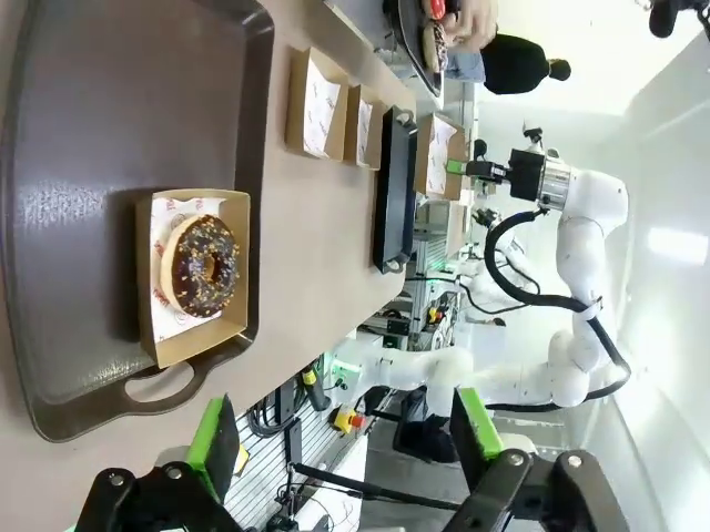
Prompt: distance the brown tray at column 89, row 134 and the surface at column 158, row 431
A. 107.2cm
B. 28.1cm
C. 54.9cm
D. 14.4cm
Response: B.

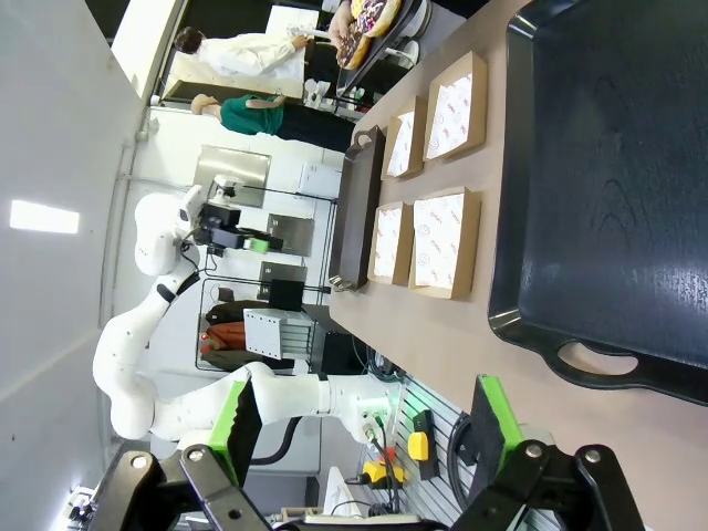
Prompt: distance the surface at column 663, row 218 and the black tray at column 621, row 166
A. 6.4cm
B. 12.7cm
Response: A.

